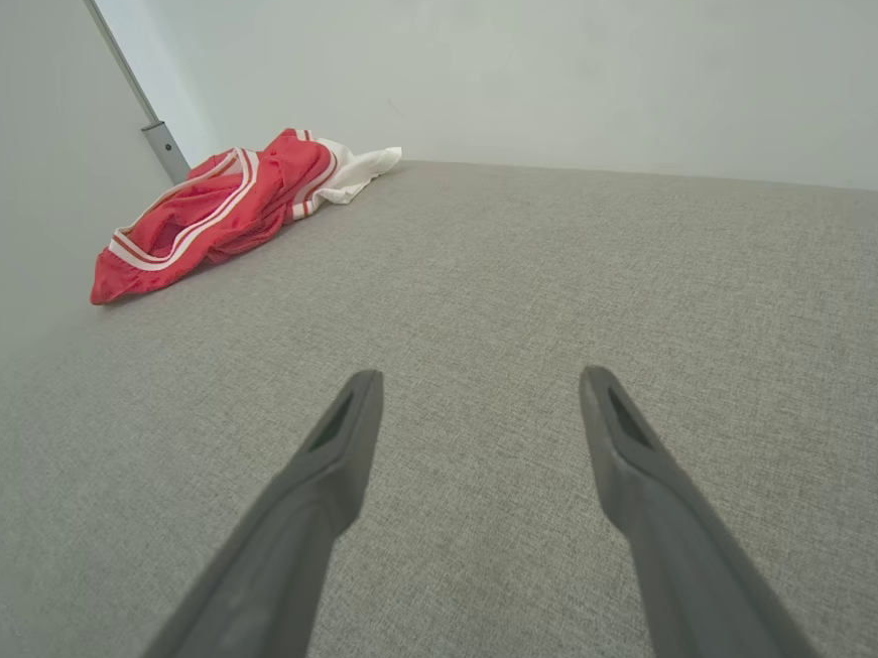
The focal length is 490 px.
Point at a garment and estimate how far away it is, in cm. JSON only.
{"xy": [216, 215], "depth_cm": 39.9}
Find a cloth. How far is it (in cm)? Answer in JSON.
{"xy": [256, 201], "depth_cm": 39.7}
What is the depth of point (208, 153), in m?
1.012
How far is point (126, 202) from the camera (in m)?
0.918
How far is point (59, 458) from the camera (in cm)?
27.7
